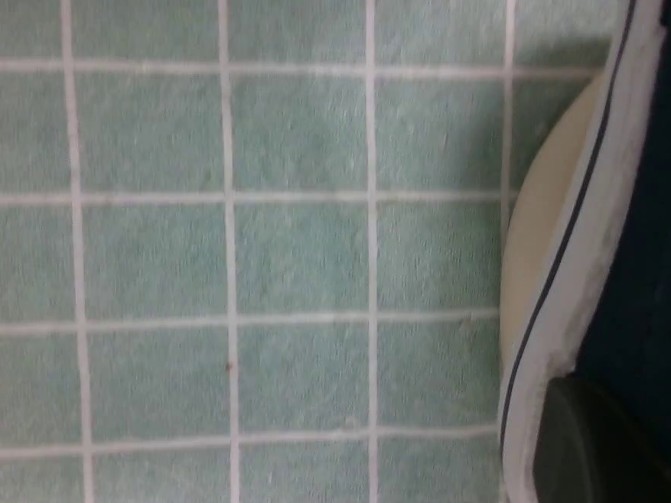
| camera range to the point at <592, 447> | 9.3 cm |
| the point at <249, 31> distance to camera | 22.3 cm |
| camera depth of the point at <346, 268> | 23.4 cm |
| estimated 3D distance, the point at <273, 270> to the point at <326, 188> | 3.3 cm |
| the point at <526, 114> camera range | 23.7 cm |
